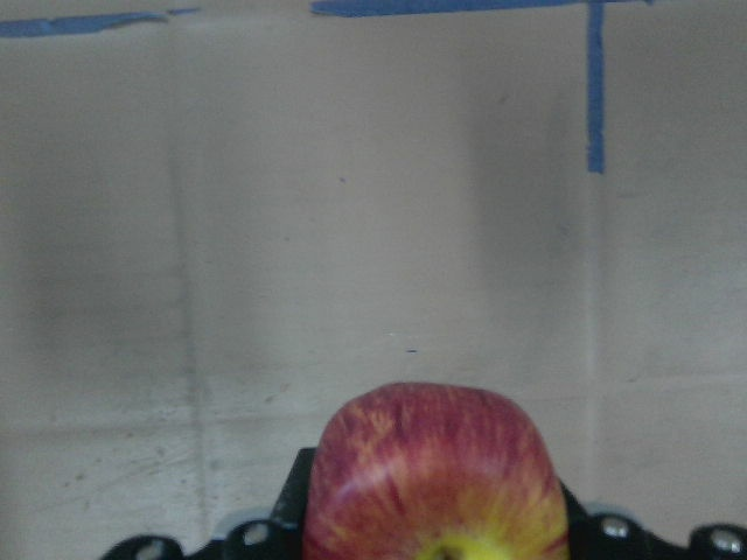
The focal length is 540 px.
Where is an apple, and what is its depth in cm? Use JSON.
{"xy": [432, 471], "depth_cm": 10.3}
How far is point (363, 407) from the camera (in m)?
0.119
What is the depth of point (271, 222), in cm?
32.0
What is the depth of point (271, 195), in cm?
31.9
